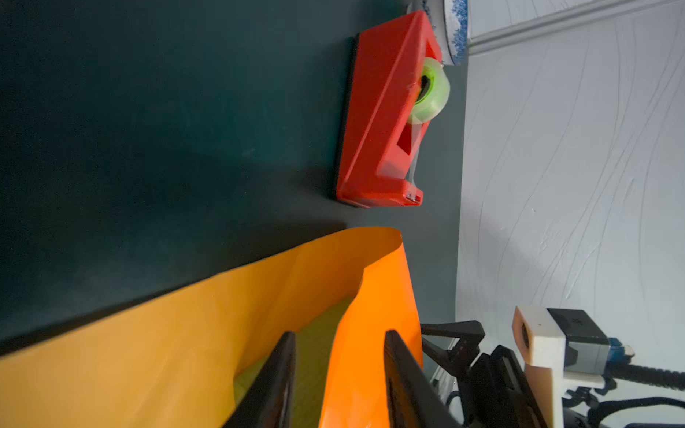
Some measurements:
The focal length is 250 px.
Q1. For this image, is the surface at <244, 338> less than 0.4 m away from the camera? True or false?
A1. True.

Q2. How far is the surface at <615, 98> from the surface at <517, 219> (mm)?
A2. The distance is about 284 mm.

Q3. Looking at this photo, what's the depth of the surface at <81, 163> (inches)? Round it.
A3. It's about 4 in away.

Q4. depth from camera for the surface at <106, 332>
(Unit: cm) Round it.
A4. Around 11 cm.

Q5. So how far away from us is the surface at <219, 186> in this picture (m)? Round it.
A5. The depth is 0.14 m.

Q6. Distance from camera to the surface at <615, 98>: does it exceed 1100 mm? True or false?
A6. False.

